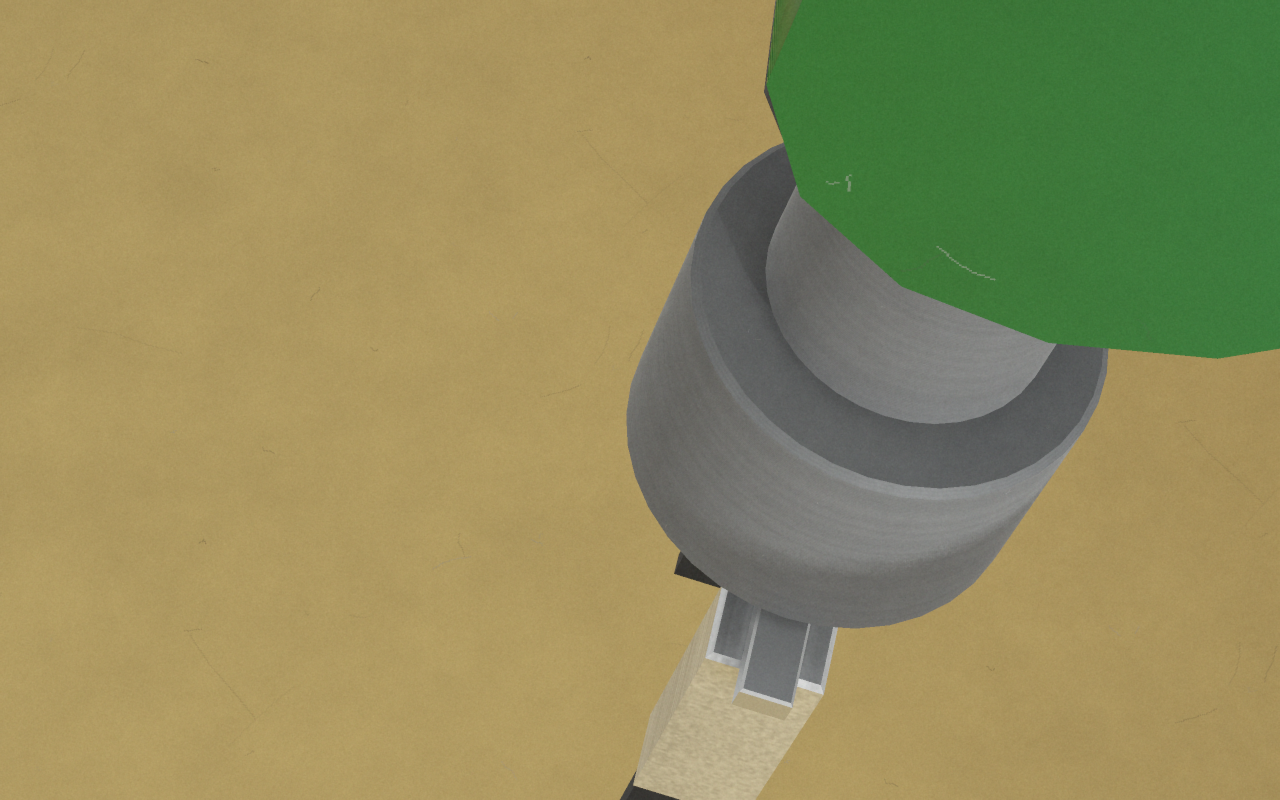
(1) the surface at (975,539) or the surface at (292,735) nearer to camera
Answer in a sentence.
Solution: Of the surface at (975,539) and the surface at (292,735), the shallower in depth is the surface at (975,539).
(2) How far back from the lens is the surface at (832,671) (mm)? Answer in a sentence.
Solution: From the look of it, the surface at (832,671) is 1674 millimeters from the camera.
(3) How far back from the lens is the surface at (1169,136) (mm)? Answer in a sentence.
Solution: The surface at (1169,136) sits 395 millimeters from the camera.
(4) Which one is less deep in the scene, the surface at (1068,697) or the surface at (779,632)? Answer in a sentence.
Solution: The surface at (1068,697) and the surface at (779,632) differ in depth, and the closer of them is the surface at (779,632).
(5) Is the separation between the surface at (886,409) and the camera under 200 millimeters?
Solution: no
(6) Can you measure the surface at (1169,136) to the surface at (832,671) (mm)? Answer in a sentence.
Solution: Taking depth into account, the surface at (1169,136) and the surface at (832,671) are 1290 millimeters apart.
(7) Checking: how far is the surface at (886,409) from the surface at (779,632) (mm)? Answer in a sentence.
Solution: A straight line from the surface at (886,409) to the surface at (779,632) would be 55 millimeters long.
